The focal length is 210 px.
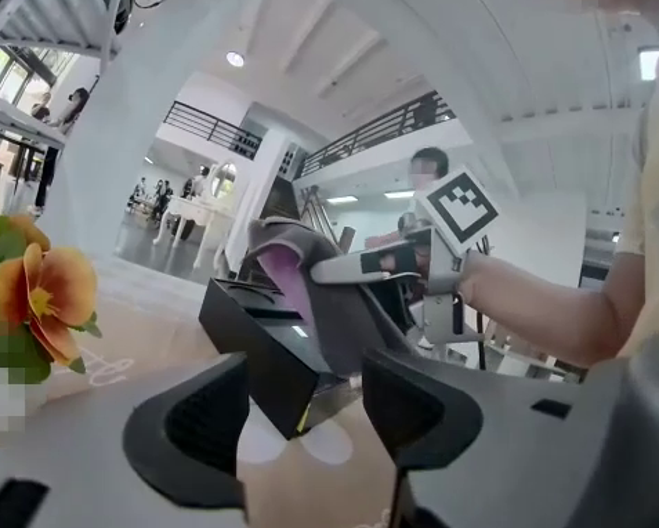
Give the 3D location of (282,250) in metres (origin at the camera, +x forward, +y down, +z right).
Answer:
(0.215, -0.014, -0.049)

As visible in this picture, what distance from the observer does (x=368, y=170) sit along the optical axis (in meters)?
3.504

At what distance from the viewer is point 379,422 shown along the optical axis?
7.8 cm

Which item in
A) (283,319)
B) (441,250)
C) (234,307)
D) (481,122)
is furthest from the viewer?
(481,122)

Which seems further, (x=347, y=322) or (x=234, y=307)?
(x=234, y=307)

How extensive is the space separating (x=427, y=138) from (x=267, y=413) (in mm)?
3187

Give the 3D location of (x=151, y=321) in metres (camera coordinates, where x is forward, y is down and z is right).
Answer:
(0.240, 0.089, -0.258)

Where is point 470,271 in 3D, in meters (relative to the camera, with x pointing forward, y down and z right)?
(0.187, 0.009, 0.138)

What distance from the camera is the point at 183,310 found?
318mm

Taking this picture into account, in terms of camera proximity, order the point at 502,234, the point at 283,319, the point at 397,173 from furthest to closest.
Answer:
the point at 397,173 → the point at 502,234 → the point at 283,319

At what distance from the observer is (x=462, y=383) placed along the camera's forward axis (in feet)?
0.178

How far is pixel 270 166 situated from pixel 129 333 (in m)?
2.959

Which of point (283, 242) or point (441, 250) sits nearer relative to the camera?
point (441, 250)

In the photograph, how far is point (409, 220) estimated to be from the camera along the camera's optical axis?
21.6cm

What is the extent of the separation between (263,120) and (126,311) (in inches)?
265.00

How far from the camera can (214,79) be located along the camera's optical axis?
13.003ft

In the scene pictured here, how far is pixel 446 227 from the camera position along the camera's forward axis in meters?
0.164

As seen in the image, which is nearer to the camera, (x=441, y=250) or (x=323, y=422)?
(x=441, y=250)

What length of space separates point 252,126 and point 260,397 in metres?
6.789

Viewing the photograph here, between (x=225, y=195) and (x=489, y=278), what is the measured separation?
10.379ft

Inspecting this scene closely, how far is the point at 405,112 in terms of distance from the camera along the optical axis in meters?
3.096

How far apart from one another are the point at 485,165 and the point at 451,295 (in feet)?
10.089

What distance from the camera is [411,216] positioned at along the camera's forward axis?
0.217 meters
